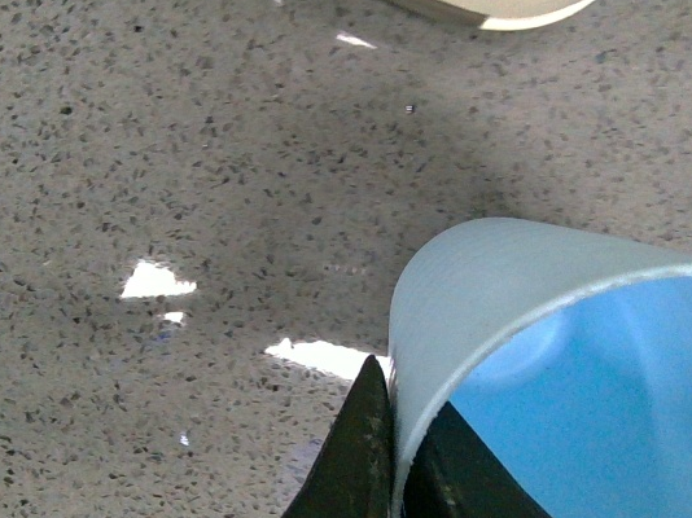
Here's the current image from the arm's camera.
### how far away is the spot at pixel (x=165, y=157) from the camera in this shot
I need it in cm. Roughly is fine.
14 cm

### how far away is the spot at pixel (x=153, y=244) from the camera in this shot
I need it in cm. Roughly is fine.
14 cm

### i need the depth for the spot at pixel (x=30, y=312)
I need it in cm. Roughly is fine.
14 cm

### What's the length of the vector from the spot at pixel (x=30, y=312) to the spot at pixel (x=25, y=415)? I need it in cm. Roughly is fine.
3 cm

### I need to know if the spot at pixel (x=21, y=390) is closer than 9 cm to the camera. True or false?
false

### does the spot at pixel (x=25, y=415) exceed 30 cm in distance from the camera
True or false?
false

